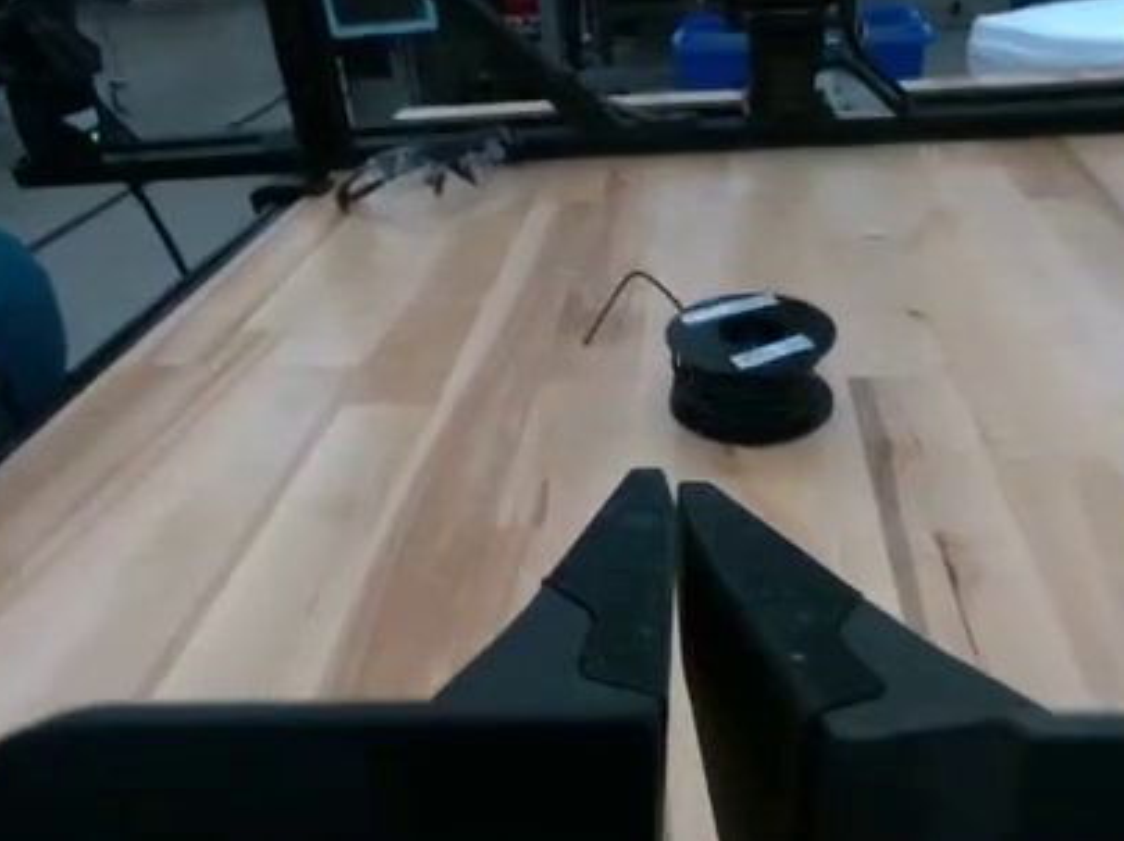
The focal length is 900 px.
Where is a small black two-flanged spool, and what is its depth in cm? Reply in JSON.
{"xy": [747, 340], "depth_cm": 36.8}
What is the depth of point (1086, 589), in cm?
26.9
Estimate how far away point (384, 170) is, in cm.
68.2
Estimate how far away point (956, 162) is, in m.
0.606
